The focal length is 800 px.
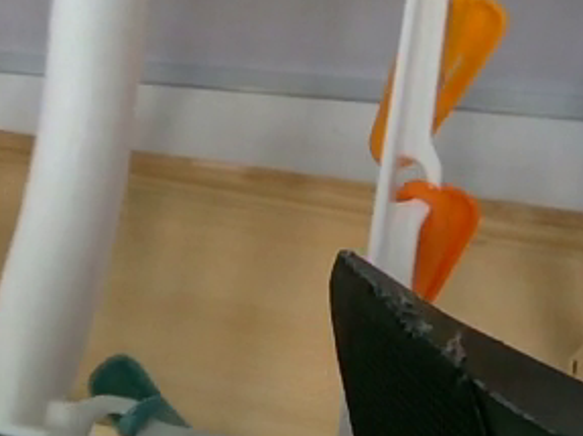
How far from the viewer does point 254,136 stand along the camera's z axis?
71.1cm

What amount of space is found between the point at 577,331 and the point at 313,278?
0.193m

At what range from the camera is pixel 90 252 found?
18.8cm

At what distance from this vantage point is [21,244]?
185 mm

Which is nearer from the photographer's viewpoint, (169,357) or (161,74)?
(169,357)

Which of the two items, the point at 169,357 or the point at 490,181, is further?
the point at 490,181

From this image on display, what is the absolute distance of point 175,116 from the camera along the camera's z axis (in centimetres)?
72.4

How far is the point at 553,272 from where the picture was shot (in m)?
0.643

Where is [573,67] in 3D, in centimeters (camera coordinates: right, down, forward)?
(23.0, -12.6, 69.3)

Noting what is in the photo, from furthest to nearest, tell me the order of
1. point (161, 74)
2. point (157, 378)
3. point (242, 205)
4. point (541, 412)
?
point (161, 74) > point (242, 205) > point (157, 378) > point (541, 412)

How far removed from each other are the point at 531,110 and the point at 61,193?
596 mm

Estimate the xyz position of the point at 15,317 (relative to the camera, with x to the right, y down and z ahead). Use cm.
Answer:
(-6.4, 2.3, 17.9)

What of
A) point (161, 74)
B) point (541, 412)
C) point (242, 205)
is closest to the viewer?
point (541, 412)

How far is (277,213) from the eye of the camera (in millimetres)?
670

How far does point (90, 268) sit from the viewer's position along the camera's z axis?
18.8cm

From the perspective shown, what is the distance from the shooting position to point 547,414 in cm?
8.5

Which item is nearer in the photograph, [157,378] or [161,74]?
[157,378]

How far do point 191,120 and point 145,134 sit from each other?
0.147ft

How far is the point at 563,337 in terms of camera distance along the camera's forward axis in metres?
0.622

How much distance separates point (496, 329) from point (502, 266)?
50mm

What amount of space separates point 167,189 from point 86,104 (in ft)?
1.609

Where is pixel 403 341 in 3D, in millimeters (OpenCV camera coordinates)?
(15, 17, 114)

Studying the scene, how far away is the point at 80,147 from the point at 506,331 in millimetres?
495
